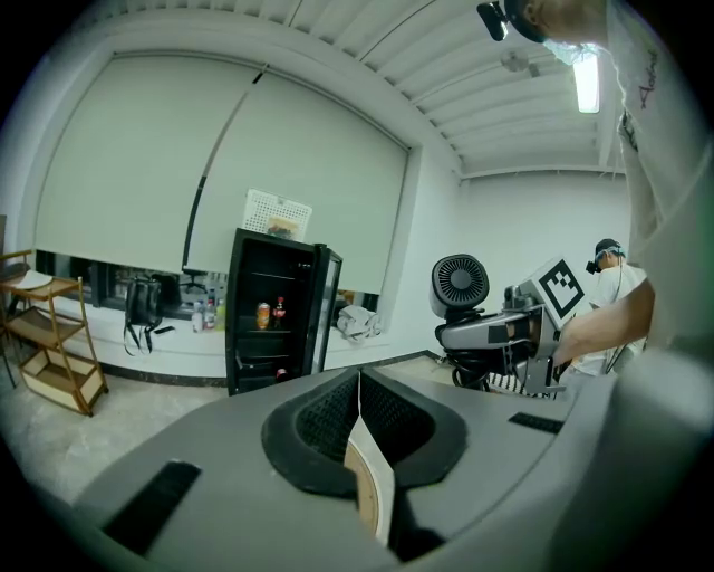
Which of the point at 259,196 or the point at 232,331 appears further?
the point at 259,196

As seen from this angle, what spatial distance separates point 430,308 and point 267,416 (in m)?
2.324

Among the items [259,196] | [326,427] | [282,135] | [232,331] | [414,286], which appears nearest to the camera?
[326,427]

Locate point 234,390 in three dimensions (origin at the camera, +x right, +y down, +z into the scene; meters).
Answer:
(-0.590, 0.501, 0.607)

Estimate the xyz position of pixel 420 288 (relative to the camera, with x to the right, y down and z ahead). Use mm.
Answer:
(707, 56, 1935)

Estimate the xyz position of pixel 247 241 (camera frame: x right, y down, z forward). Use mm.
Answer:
(-461, -172, 602)

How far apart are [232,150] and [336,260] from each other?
1128 mm

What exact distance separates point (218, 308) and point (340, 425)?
1.308m

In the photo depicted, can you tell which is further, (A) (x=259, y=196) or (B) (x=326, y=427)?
(A) (x=259, y=196)

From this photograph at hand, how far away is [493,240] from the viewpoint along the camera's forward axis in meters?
1.887

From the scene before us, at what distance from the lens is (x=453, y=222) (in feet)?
7.199

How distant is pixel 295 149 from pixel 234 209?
2.205 ft

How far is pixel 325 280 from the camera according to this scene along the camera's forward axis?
2.525 feet

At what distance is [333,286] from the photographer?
109.1cm

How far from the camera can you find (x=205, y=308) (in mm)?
891

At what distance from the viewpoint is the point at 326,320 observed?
1.105 meters

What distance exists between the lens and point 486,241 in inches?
76.99

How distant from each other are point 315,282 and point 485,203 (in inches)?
102.99

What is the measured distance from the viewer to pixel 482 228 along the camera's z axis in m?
2.007

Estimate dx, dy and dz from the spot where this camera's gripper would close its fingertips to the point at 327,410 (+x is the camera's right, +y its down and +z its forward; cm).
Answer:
(-2.5, 1.3, -3.5)

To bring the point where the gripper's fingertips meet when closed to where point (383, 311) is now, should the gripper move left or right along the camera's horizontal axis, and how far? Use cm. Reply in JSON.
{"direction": "right", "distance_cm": 24.4}

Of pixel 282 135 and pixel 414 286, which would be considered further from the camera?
pixel 414 286

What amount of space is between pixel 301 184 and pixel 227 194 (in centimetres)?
56.2

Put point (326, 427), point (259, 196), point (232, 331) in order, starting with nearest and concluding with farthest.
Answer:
point (326, 427), point (232, 331), point (259, 196)

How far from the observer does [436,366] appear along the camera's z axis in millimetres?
2010

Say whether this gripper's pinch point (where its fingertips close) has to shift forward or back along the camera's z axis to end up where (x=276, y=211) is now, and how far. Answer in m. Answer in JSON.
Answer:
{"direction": "forward", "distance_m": 0.626}

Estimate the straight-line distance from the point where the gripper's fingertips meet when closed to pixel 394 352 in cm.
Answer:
196.6
